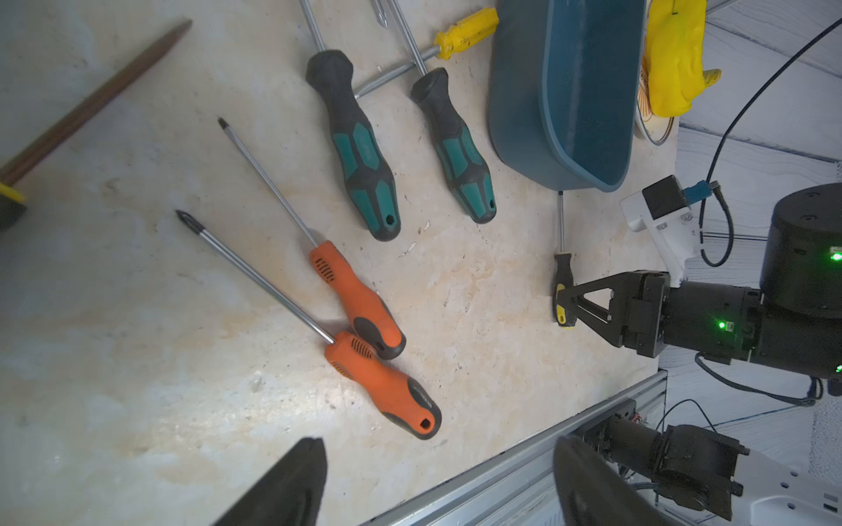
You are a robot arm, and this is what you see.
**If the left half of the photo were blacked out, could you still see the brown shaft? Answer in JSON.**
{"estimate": "no"}

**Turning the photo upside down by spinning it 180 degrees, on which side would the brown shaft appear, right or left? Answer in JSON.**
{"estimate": "right"}

